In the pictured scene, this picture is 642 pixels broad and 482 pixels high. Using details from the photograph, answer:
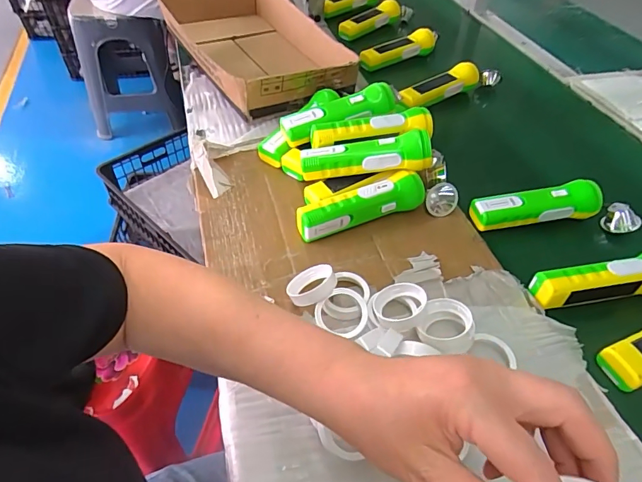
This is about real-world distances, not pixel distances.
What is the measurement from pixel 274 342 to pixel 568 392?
0.524 feet

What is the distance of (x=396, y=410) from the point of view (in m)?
0.21

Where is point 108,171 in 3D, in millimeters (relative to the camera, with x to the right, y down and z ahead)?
(-608, -197, 1217)

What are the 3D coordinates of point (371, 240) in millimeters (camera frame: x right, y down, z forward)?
(61, 0, 514)

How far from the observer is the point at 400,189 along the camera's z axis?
506mm

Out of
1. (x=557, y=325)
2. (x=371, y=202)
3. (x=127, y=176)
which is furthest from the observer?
(x=127, y=176)

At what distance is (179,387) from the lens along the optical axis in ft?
2.52

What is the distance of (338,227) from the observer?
50.0 cm

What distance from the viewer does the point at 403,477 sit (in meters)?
0.21

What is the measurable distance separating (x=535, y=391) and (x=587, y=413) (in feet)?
0.08

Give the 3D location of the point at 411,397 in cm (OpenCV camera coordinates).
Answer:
(4.4, 7.6, 20.8)

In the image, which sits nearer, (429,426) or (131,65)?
(429,426)

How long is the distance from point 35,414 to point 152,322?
10.3 centimetres

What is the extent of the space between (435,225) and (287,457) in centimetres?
32.0

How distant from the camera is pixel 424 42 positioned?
2.508ft

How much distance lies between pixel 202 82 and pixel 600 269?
2.086ft

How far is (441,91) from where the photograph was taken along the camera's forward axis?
0.68 m

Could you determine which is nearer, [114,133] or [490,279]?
[490,279]

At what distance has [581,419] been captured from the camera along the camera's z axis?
19.7 centimetres

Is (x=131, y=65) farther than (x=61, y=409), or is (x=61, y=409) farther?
(x=131, y=65)

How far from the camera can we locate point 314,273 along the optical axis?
18.11 inches

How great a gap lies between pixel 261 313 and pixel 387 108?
38.6 cm

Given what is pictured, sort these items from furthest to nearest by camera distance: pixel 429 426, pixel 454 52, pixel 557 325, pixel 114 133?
pixel 114 133 → pixel 454 52 → pixel 557 325 → pixel 429 426
